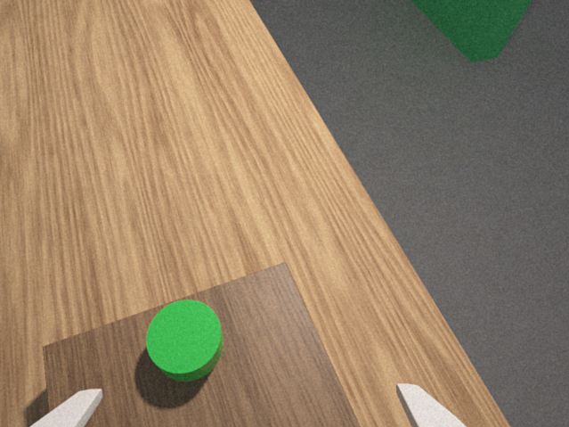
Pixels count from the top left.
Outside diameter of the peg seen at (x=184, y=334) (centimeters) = 3.7
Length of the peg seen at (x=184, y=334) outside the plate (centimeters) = 2.0
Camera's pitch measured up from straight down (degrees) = 33
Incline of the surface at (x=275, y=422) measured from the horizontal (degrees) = 0
